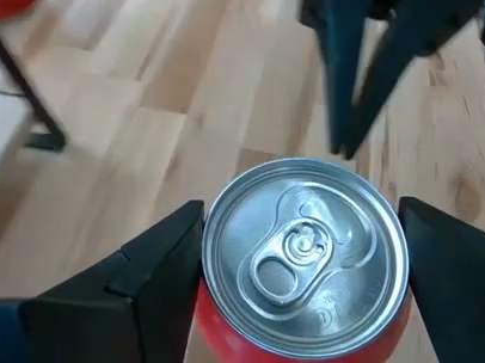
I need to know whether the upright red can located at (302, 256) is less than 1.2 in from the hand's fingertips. Yep
